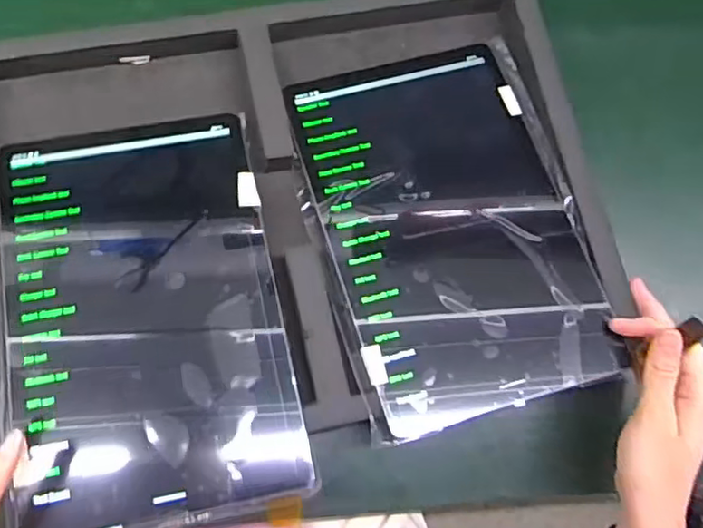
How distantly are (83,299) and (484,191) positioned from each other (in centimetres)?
28.1

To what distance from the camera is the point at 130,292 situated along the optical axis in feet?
1.226

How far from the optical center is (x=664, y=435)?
0.376m

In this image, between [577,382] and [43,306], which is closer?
[43,306]

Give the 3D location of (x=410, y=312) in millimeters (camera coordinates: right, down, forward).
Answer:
(38, 31, 404)

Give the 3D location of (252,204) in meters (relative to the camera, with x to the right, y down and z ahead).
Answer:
(-0.067, -0.040, 0.407)

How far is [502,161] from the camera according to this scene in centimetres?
45.6

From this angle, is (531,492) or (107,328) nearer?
(107,328)

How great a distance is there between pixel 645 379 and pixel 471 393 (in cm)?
10.7

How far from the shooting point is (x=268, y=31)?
16.85 inches

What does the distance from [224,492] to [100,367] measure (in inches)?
4.11

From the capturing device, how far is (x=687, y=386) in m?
0.387

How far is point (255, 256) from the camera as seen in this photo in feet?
1.301

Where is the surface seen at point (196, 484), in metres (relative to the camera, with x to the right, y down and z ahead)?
(-0.089, 0.127, 0.344)

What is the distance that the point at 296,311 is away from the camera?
391mm

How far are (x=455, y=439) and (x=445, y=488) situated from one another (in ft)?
0.107

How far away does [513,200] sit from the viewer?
444mm

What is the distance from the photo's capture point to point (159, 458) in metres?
0.345

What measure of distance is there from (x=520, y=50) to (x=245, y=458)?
1.175 feet

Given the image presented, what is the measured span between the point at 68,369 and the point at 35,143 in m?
0.159

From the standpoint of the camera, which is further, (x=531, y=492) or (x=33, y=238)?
(x=531, y=492)
